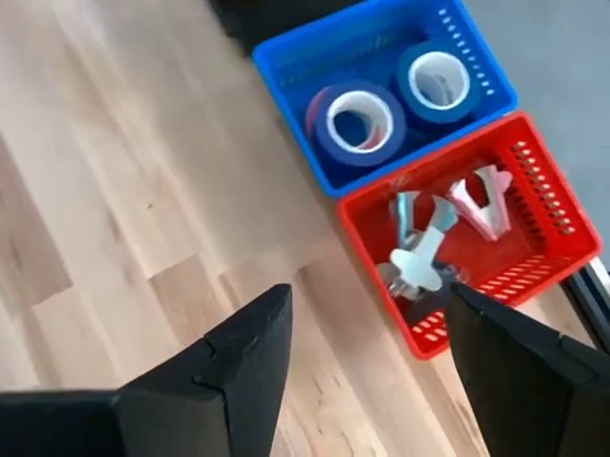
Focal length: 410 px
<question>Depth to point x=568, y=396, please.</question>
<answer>6 centimetres</answer>
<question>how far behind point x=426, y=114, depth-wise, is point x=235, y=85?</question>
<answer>5 centimetres</answer>
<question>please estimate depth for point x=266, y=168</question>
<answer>31 centimetres</answer>
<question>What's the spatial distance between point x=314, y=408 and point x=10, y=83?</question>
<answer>32 centimetres</answer>
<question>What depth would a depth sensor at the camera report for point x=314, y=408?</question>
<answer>29 centimetres</answer>
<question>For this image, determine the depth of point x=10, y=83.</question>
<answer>31 centimetres</answer>
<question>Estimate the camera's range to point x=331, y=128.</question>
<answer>27 centimetres</answer>
